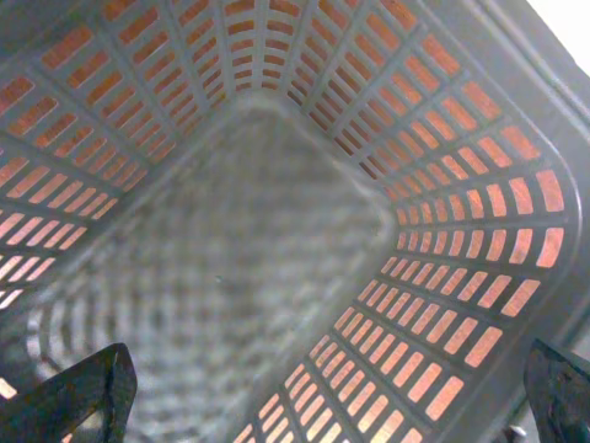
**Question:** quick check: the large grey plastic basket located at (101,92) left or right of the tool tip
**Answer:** left

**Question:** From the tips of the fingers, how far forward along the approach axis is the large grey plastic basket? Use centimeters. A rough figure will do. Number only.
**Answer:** 17

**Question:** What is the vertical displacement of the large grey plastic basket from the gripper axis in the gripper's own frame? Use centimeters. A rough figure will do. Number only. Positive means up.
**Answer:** 4

